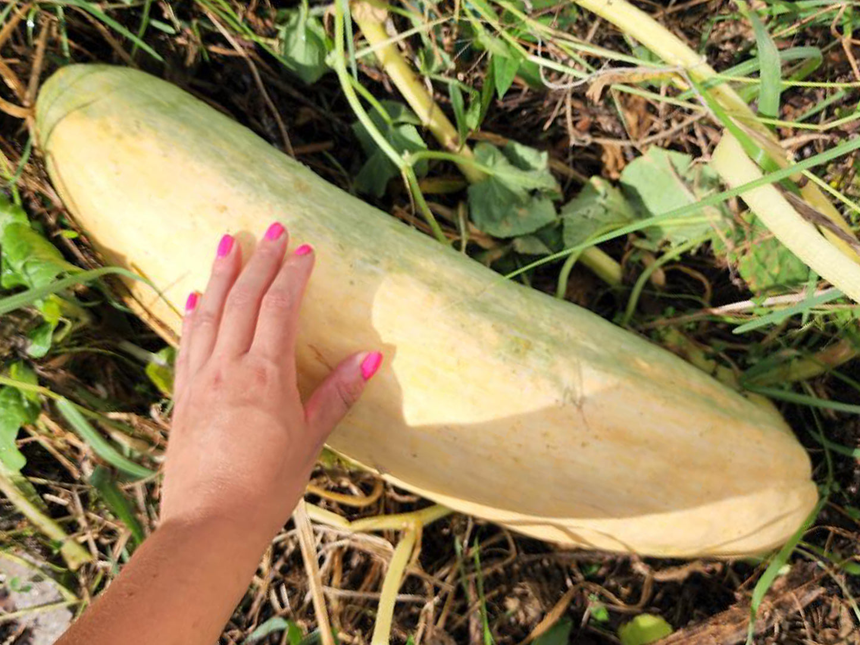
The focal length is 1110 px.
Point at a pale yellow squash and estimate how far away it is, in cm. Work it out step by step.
Pixel: (440, 336)
Edge pixels: (37, 107), (778, 541)
Apparent size = √((778 - 37)² + (541 - 107)²) = 859 px
True size ≈ 52.0 cm
Depth = focal length · true size / apparent size = 1110 · 52.0 / 859 = 67.2 cm
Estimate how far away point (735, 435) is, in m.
0.692
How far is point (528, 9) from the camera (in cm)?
72.1
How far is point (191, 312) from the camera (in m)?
0.666
